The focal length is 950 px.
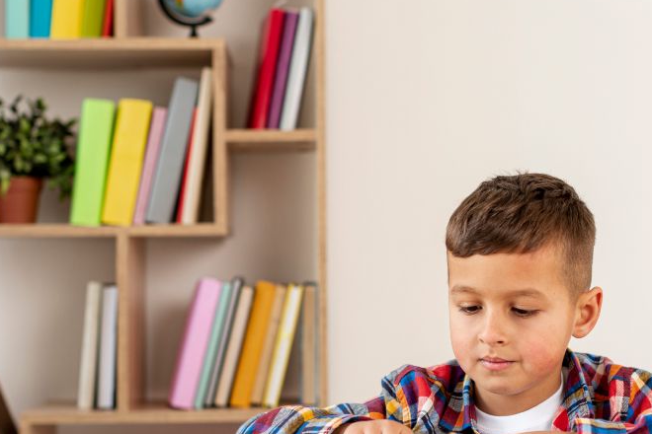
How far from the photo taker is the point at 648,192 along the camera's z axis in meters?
2.21

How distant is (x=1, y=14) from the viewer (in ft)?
7.67

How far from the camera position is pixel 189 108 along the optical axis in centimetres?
212

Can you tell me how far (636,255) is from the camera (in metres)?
2.21

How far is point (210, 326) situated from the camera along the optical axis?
2.10m

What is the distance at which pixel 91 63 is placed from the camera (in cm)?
225

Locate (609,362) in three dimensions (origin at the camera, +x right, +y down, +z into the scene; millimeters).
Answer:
(376, 193, 1247)

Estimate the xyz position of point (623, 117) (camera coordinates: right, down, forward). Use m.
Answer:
(0.70, -0.23, 2.22)

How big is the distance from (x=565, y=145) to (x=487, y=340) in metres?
1.21

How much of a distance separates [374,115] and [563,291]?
1124 millimetres

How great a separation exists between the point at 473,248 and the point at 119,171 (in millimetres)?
1141

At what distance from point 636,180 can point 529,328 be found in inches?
47.0

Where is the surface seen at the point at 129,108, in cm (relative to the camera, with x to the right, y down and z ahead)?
(-43, -24, 210)

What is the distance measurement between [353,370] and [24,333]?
2.66 ft

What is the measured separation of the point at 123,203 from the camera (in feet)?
6.87

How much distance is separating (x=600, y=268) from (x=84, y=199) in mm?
1193

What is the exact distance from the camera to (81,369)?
210 cm

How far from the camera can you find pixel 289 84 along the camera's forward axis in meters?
2.14
